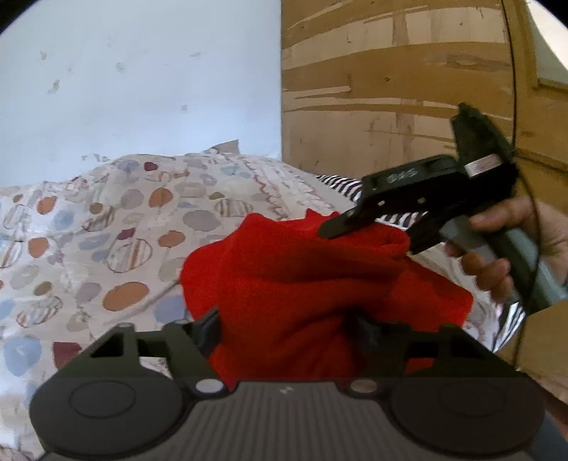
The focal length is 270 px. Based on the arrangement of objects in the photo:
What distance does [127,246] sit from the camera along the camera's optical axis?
0.374 metres

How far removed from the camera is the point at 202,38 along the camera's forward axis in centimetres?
107.1

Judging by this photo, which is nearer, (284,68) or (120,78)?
(120,78)

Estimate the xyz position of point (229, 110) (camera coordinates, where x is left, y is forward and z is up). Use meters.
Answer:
(0.331, 1.333, 0.772)

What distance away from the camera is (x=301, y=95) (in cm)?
126.3

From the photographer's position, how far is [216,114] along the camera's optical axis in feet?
4.297

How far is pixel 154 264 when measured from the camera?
34.0 cm

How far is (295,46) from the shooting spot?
117.7 cm

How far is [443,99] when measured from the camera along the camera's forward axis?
24.84 inches

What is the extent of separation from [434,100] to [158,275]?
0.892 meters

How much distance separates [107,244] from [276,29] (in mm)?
1602

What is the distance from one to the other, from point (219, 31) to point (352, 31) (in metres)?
0.783

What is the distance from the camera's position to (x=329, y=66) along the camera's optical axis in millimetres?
1018

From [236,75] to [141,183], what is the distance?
111.0cm

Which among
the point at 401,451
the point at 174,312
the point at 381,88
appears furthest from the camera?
the point at 381,88

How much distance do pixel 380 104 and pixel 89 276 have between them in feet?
3.397

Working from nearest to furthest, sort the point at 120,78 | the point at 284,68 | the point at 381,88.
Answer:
the point at 381,88, the point at 120,78, the point at 284,68

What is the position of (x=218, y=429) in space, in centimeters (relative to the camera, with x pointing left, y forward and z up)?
(1.4, 4.3, -3.8)

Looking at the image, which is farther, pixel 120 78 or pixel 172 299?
pixel 120 78

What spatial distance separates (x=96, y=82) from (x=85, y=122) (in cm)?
22.4

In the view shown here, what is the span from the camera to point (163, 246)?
38.0 centimetres

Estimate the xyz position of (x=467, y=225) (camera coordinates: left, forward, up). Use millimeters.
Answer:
(-145, 176, 17)

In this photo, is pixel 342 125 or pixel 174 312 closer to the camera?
pixel 174 312
